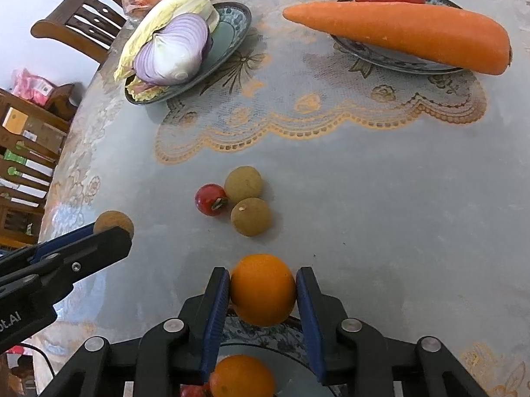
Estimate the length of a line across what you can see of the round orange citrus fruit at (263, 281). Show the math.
True size ≈ 3.4 cm
Edges: (263, 253), (263, 327)
Size in the image = 327 - 253 = 74 px
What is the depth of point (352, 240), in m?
0.153
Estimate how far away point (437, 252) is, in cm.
13.2
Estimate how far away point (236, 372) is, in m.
0.118
